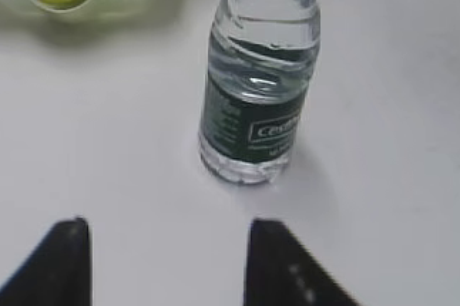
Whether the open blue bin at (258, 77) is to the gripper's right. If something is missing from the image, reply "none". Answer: none
How far must the arm move sideways so the gripper is aligned with the bottle at (261, 71)? Reply in plain English. If something is missing from the image, reply "none". Answer: Compared with the fingertips, the bottle at (261, 71) sits off to the side by 53 mm to the right.
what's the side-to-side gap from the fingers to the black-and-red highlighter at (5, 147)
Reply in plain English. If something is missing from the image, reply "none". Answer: none
